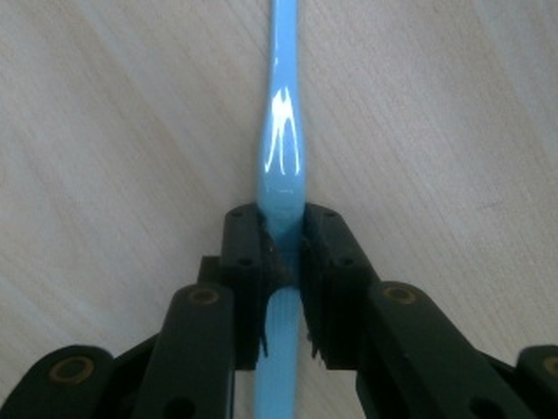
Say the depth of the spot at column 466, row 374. 0.053m.
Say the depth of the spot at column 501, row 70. 0.097m.
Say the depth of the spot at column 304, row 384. 0.101m.
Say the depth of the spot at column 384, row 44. 0.094m.
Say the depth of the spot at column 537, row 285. 0.114m.
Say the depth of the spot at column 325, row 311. 0.075m.
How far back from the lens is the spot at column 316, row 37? 0.092m.
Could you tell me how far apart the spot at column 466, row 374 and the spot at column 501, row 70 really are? 0.077m.
